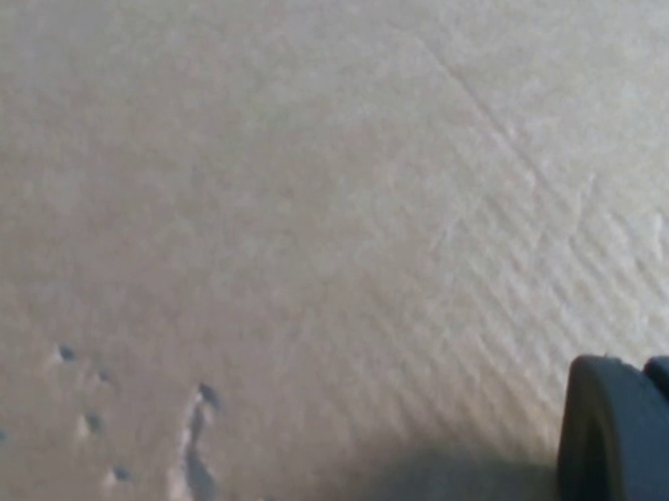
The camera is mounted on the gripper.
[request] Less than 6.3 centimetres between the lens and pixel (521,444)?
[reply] nope
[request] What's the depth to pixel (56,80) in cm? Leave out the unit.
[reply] 14.0
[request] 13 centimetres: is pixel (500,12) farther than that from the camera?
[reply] yep
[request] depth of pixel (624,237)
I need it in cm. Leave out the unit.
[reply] 14.3
